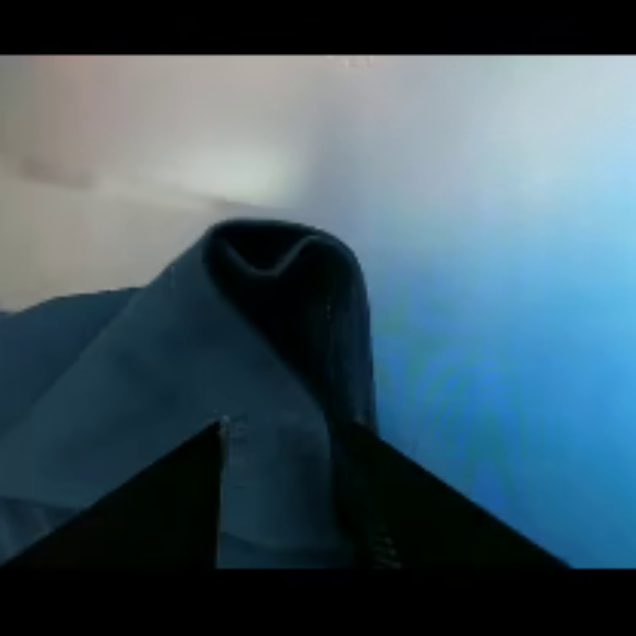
Operator: The point at (411, 499) — depth, in mm? No need to be exact. Return JSON.
Robot: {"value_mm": 143}
Operator: Could you check which is nearer to the camera, the point at (117, 175) or the point at (496, 536)? Return JSON.
Robot: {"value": "point at (496, 536)"}
Operator: Which is more close to camera, the point at (111, 521) or the point at (212, 209)? Return JSON.
Robot: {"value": "point at (111, 521)"}
Operator: Please compute the straight-line distance between the point at (105, 255) and the point at (111, 521). Use mm. No need to be exact. Return JSON.
Robot: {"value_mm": 173}
